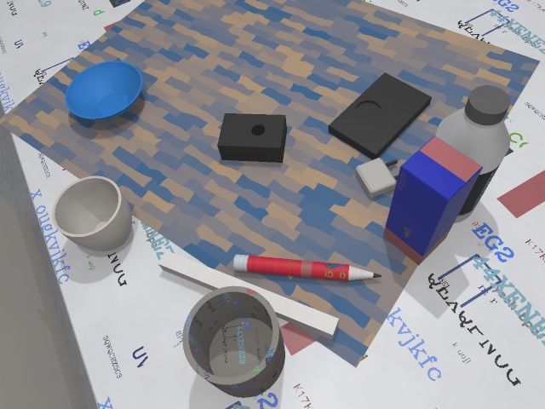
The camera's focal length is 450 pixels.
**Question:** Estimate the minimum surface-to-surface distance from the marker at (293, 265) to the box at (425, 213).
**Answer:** 3.6 cm.

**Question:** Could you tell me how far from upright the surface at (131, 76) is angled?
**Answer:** 41°.

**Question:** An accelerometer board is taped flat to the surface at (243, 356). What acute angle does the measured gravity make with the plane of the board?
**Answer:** 90°.

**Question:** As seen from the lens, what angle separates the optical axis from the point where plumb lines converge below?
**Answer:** 31°.

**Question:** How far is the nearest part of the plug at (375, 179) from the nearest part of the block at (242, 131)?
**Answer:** 8.3 cm.

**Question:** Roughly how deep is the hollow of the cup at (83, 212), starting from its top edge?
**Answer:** 5.8 cm.

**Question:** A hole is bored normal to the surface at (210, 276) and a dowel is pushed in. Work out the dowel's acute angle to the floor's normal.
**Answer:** 0°.

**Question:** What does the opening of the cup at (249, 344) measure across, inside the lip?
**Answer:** 6.6 cm.

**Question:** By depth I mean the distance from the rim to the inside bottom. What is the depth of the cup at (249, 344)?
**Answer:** 6.9 cm.

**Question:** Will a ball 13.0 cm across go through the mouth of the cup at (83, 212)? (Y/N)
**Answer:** N.

